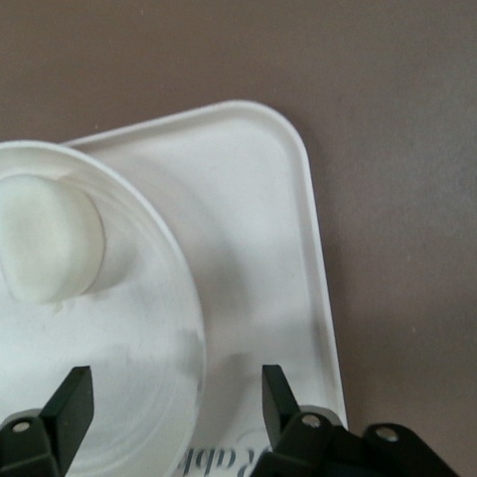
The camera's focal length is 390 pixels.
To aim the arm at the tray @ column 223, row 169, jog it 21 mm to the right and 91 mm up.
